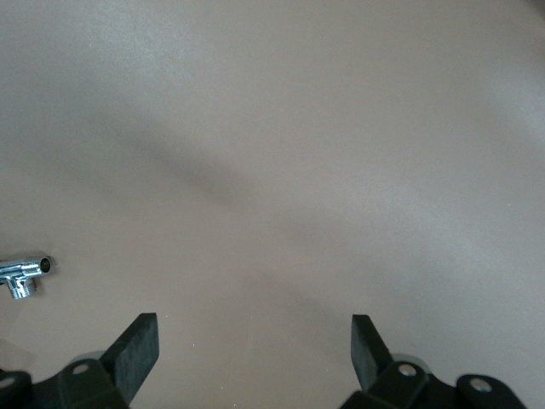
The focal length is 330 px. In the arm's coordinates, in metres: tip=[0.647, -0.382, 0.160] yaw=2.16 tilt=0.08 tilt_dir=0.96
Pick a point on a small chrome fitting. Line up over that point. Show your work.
Small chrome fitting: at (20, 273)
Where the gripper would land: (259, 243)
Error right in the image: about -0.229 m
Error up in the image: about -0.018 m
Image right, in the arm's axes = (cos(yaw), sin(yaw)) = (cos(2.16), sin(2.16)) = (-0.556, 0.831)
Image up, in the arm's axes = (-sin(yaw), cos(yaw)) = (-0.831, -0.556)
Move = error right * image right + error up * image up = -0.229 * (-0.556, 0.831) + (-0.018) * (-0.831, -0.556) = (0.142, -0.180) m
Target = tip + move = (0.647, -0.382) + (0.142, -0.180) = (0.789, -0.562) m
Length of the move = sqrt(0.142^2 + (-0.180)^2) = 0.229 m
Lined up to begin with (within 0.02 m)? 0.229 >= 0.02, so no
